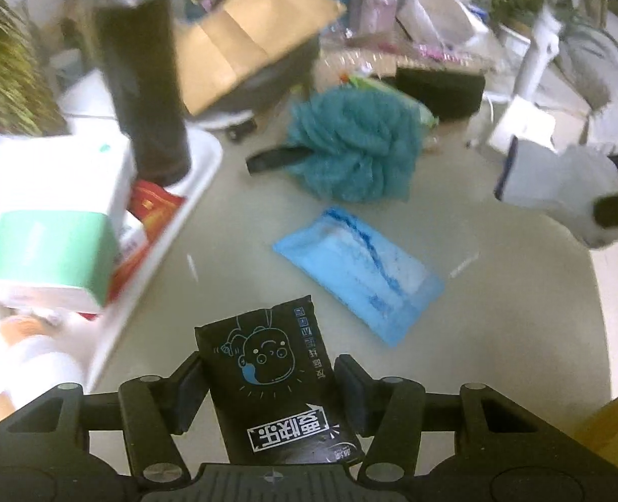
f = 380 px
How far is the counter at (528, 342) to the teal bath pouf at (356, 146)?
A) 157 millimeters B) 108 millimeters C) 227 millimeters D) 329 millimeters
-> C
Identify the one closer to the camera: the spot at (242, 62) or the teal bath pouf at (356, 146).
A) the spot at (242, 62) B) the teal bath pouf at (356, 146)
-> B
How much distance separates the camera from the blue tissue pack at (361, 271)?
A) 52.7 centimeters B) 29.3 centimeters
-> B
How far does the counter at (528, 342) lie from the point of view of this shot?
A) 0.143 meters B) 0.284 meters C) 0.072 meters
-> B
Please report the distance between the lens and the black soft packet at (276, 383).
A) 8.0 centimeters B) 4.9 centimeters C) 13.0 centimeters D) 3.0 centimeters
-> C
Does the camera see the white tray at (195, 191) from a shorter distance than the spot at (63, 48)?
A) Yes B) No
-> A
